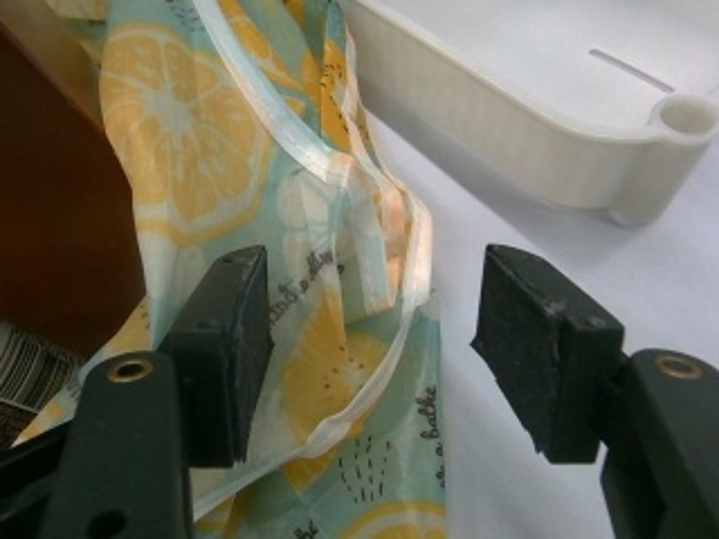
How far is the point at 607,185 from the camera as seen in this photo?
0.143 meters

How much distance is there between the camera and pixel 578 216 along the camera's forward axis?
16.1 cm

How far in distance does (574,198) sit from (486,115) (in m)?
0.038

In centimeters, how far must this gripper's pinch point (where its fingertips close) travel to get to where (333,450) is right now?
4.1

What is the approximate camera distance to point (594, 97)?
0.594 ft

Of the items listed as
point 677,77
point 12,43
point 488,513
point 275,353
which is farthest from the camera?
point 677,77

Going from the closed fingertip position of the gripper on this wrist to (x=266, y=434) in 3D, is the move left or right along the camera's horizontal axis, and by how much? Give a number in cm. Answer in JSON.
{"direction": "left", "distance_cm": 2.6}

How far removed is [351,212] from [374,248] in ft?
0.080

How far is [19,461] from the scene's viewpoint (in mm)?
62

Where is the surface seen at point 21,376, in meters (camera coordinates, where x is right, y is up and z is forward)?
(-0.088, -0.028, 0.123)

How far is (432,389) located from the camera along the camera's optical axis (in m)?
0.125

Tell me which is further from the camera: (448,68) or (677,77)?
(677,77)

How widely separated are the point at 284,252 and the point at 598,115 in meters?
0.138

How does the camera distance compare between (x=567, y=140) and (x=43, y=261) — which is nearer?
(x=43, y=261)

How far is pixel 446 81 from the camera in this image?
6.34 inches

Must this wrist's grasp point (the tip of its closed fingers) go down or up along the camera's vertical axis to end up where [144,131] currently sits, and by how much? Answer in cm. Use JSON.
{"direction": "up", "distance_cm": 3.5}

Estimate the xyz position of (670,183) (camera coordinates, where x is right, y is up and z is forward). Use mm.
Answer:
(86, 24, 136)

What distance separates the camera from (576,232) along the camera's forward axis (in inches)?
6.22

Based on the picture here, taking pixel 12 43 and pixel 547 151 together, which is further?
pixel 547 151

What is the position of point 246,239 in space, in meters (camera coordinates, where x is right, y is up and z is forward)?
(-0.023, 0.006, 0.097)

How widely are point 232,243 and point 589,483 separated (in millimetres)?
104

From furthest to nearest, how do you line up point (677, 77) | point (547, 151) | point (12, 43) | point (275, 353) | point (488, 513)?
1. point (677, 77)
2. point (547, 151)
3. point (488, 513)
4. point (275, 353)
5. point (12, 43)

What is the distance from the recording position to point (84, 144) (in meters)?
0.092

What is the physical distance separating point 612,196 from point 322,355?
102 mm

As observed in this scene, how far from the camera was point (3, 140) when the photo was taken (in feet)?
0.273

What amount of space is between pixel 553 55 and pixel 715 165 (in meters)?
0.073

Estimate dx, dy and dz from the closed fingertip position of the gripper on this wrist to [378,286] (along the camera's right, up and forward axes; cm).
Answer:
(-0.1, 0.2, 1.9)
